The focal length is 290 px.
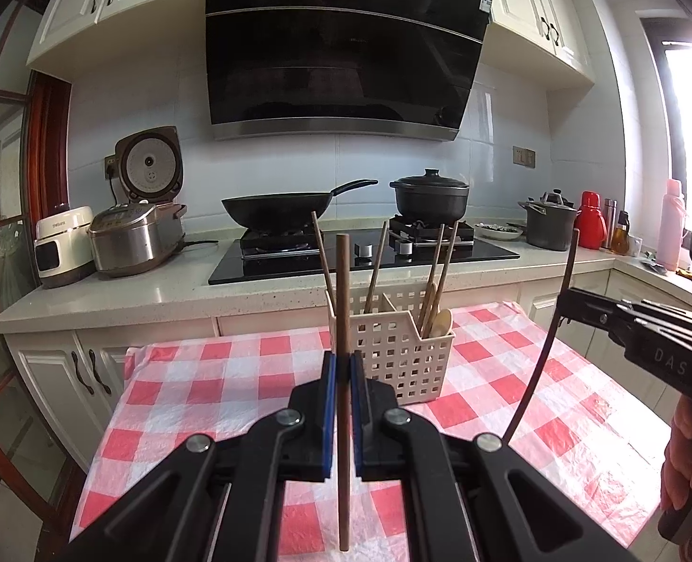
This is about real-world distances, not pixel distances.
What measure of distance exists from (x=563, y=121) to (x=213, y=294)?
5.749 feet

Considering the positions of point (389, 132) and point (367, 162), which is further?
point (367, 162)

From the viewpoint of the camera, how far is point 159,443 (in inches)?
10.83

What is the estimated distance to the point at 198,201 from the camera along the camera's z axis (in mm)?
956

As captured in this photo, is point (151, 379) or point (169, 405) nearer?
point (169, 405)

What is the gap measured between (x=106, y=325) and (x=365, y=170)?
98.2cm

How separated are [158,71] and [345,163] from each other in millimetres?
857

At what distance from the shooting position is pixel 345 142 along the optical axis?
3.333ft

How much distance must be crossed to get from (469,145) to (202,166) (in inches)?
43.41

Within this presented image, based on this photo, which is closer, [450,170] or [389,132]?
[389,132]

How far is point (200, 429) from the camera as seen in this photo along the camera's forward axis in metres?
0.312

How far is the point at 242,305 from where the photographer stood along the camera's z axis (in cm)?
50.8

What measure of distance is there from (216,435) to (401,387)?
24.4cm

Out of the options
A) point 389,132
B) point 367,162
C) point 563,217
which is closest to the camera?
point 563,217

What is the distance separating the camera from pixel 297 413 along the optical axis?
0.262 ft

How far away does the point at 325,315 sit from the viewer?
56.8 centimetres

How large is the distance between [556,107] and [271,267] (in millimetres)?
1666

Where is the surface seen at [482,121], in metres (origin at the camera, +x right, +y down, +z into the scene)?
(0.628, -0.740, 1.102)

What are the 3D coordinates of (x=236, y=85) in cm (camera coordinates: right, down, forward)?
(-33.2, -60.1, 70.7)

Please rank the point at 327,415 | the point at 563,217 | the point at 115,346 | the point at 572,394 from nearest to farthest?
the point at 327,415 < the point at 572,394 < the point at 115,346 < the point at 563,217

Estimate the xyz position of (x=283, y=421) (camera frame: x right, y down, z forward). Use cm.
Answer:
(-1.8, 4.0, 7.6)

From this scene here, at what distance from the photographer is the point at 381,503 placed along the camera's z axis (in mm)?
225

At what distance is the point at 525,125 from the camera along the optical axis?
115.0cm
